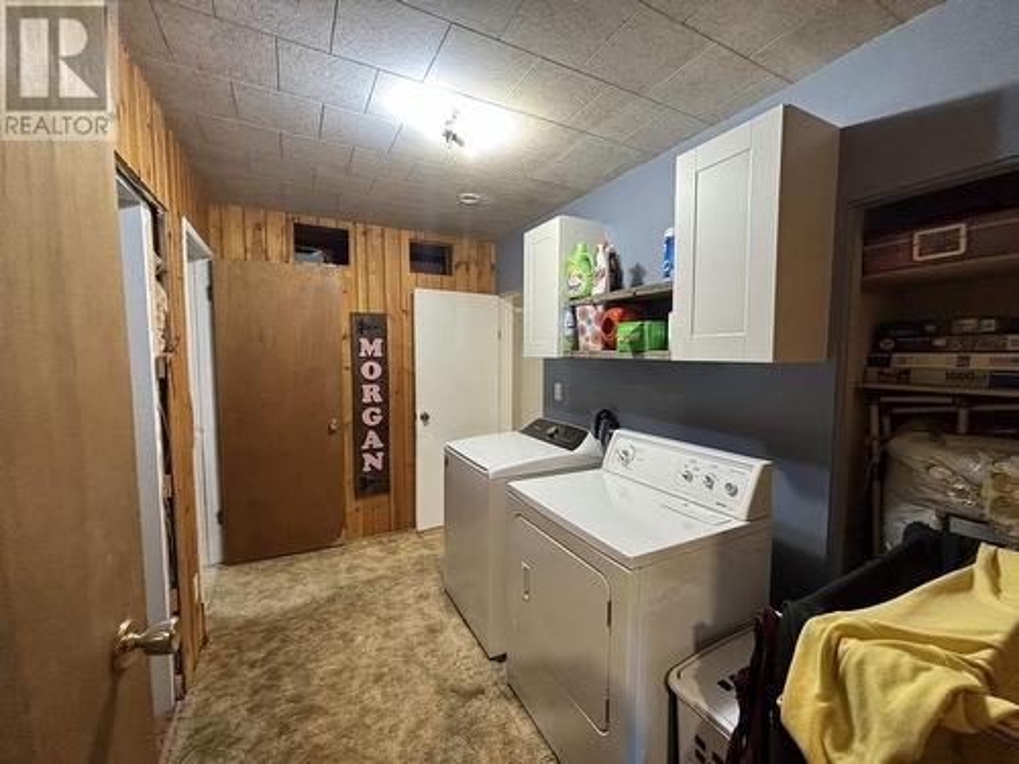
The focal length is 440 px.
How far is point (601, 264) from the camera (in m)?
2.039
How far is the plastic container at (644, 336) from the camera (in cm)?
181.2
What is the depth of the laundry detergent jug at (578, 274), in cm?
218.8
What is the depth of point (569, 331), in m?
2.254
